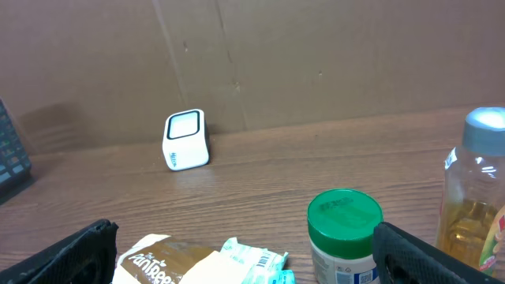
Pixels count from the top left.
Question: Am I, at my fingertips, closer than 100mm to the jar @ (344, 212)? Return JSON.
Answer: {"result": false}

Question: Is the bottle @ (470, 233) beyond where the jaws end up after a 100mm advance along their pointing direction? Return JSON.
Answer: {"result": false}

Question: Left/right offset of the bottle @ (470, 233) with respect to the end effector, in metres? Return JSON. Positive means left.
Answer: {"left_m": -0.173}

